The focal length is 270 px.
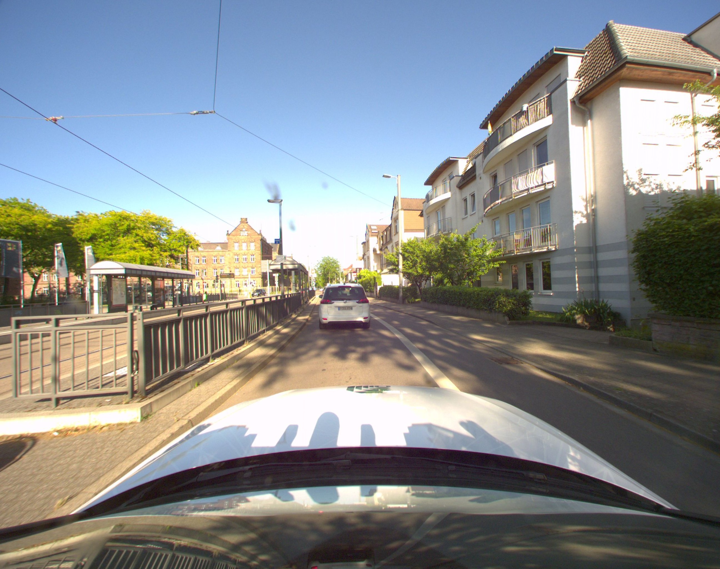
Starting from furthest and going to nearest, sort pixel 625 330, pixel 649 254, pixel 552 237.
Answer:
pixel 552 237 > pixel 625 330 > pixel 649 254

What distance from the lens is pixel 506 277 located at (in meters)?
15.2

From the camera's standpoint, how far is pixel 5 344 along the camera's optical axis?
351 inches

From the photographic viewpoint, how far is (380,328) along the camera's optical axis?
31.1ft

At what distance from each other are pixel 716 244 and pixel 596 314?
21.9ft

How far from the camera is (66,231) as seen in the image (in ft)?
114

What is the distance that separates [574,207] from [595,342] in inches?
294

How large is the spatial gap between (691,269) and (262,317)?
8640 mm

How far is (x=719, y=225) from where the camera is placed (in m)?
4.11

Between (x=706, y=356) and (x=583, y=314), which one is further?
(x=583, y=314)

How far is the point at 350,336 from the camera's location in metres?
8.15

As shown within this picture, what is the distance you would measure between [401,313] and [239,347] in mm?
10248

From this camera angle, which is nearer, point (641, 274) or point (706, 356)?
point (706, 356)

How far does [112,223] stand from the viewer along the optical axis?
34.8 meters

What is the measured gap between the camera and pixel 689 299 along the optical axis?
454 cm

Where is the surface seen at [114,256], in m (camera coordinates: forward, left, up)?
(32.19, 29.91, 3.11)

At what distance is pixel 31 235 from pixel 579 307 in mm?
58511

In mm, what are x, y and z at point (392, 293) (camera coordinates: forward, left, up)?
(23324, -2345, -932)

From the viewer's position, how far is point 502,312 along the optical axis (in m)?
9.30

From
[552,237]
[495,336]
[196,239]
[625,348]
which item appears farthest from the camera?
[196,239]

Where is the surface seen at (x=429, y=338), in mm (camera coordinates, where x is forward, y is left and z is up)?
(7720, -1841, -1561)

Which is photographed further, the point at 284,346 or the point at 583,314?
the point at 583,314

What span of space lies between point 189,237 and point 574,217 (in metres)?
45.4
